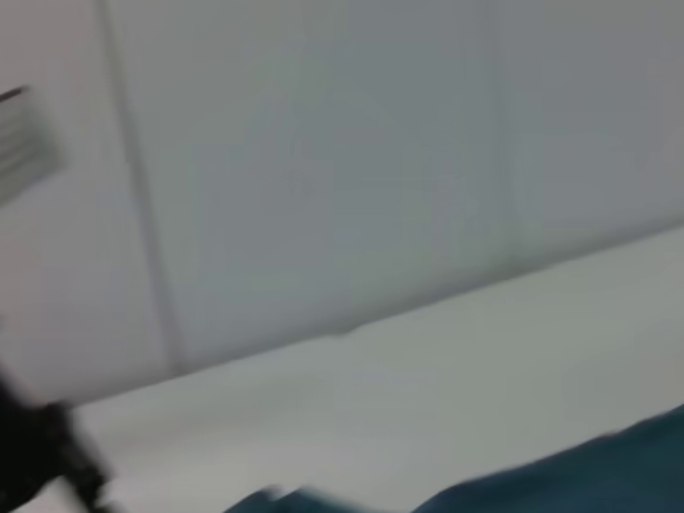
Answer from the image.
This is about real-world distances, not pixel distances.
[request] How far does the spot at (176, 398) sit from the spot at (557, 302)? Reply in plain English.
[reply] It comes to 14.9 inches.
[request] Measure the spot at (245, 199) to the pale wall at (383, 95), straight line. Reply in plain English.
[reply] Estimated: 6.7 inches.
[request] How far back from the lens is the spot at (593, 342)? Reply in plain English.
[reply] About 33.6 inches.
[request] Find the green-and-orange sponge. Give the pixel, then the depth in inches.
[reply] The camera can't see the green-and-orange sponge from here.
